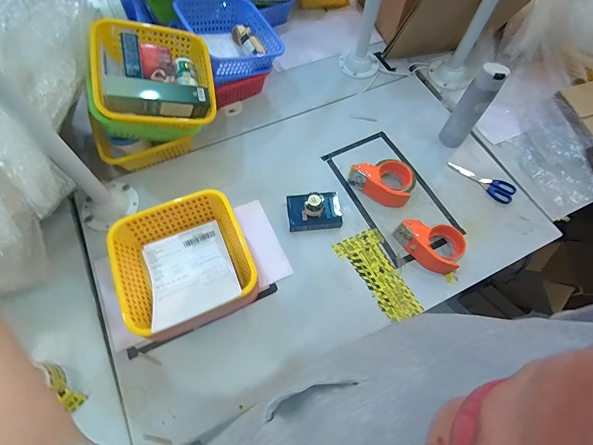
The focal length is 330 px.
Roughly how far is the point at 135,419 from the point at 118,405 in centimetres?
4.2

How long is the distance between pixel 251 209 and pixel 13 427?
0.564 m

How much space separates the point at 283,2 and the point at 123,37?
0.609 metres

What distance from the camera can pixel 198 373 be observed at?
62.2cm

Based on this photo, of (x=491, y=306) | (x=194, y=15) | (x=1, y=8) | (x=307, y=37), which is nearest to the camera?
(x=1, y=8)

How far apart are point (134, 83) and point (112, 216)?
31.1cm

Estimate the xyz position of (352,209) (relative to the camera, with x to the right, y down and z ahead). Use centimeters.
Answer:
(13.6, -3.0, 79.5)

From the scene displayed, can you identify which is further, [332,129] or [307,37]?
[307,37]

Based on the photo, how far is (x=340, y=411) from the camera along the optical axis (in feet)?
0.810

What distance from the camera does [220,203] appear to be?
638 mm

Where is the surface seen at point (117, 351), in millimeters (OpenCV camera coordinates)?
(-348, 251, 637)

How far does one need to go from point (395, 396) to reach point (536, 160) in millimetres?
879

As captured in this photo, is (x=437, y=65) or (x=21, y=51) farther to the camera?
(x=437, y=65)

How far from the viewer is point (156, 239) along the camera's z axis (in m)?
0.658

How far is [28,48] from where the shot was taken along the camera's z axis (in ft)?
1.872

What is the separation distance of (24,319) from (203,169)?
1.612ft

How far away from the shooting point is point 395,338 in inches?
12.69

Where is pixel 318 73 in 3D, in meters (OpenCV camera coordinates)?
(0.068, -0.461, 1.011)

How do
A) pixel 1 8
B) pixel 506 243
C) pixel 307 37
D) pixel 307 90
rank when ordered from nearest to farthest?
1. pixel 1 8
2. pixel 506 243
3. pixel 307 90
4. pixel 307 37

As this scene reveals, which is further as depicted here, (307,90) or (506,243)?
(307,90)

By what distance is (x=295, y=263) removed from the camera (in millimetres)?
726

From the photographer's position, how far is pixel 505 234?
30.37 inches

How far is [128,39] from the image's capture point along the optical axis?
65.3 centimetres
